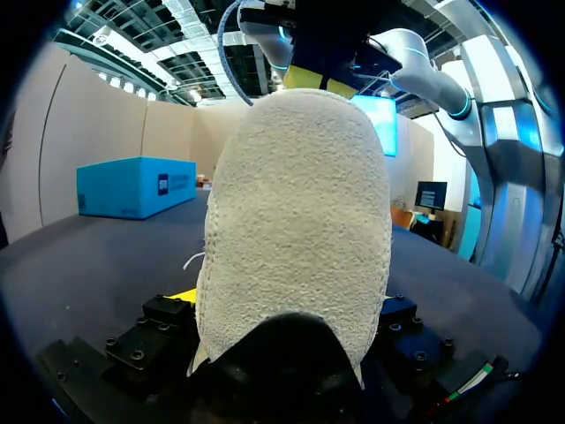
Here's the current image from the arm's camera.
extra depth of the surface at (179,126) over the surface at (363,283) - 206.8 cm
depth order the surface at (315,165) vs the surface at (410,191) - farther - the surface at (410,191)
the surface at (170,77) depth - 361.4 cm
depth reading for the surface at (182,289) - 14.7 cm
depth of the surface at (263,225) - 5.3 cm
distance from the surface at (179,126) to the surface at (315,165) - 280.0 cm
